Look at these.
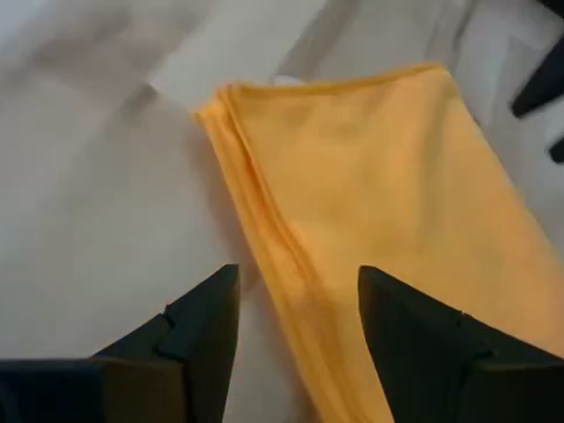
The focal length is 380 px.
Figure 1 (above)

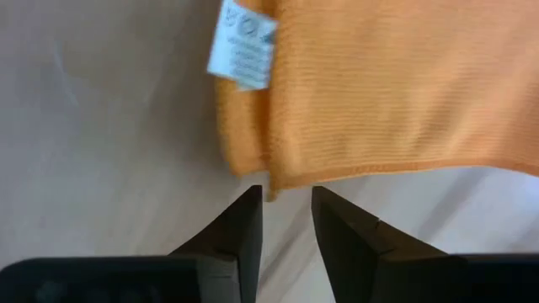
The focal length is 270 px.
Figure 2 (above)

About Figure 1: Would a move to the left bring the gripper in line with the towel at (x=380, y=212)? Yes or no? no
